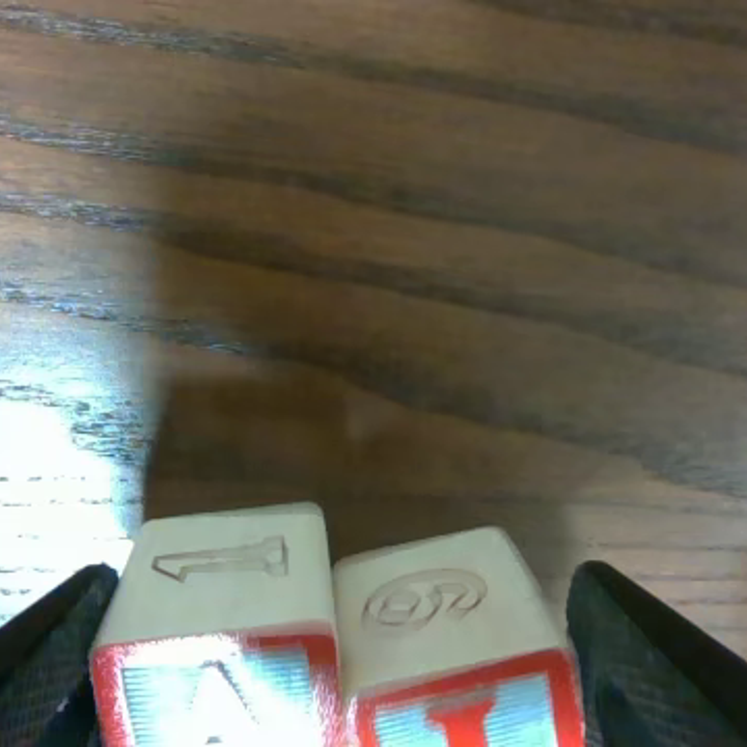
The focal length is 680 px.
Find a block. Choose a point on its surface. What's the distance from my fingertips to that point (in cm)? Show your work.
Where the fingertips would meet: pixel (334, 618), depth ≈ 9.5 cm
Block: pixel (214, 644), depth ≈ 7.7 cm
Ahead = object depth - fingertip depth = 7.7 - 9.5 = -1.8 cm
Right of the fingertips ≈ -1.4 cm
Down from the fingertips ≈ -0.4 cm
Straight-line distance = √(ahead² + right² + down²) = √((-1.8)² + (-1.4)² + (-0.4)²) = 2.3 cm
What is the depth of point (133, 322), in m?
0.098
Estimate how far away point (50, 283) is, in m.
0.096
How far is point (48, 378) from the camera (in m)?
0.099
